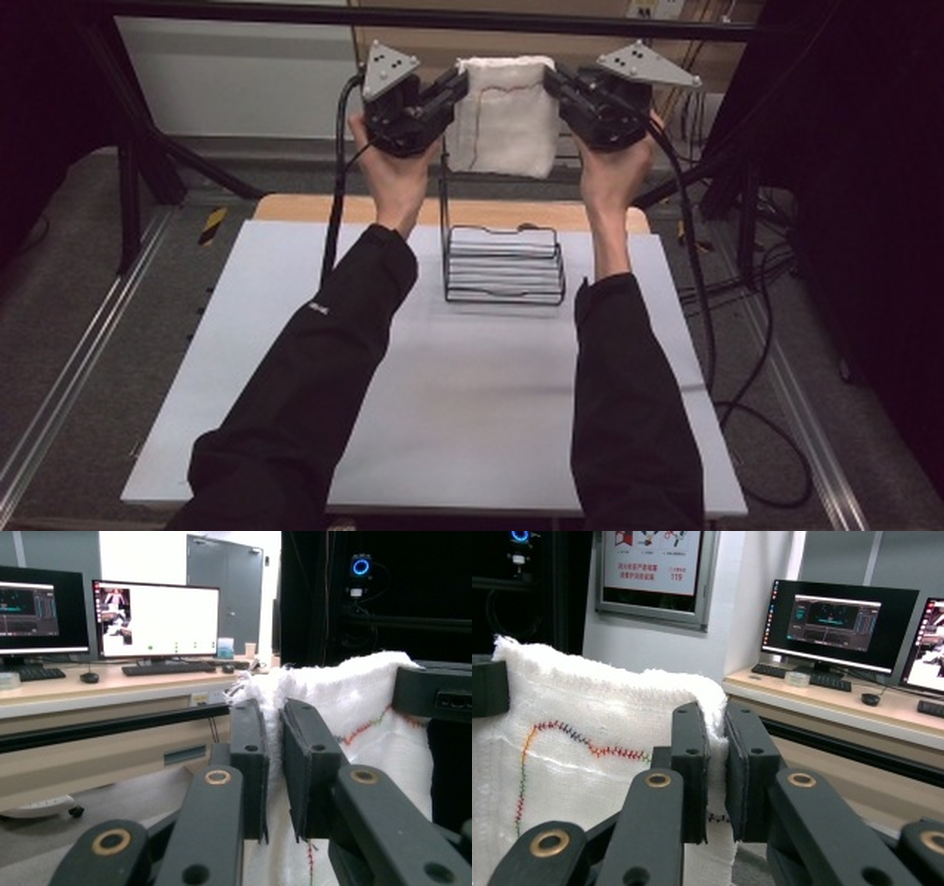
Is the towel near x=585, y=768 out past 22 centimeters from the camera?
No
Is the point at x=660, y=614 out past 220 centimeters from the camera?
No
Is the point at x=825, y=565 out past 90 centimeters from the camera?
Yes
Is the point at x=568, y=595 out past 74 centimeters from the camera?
Yes
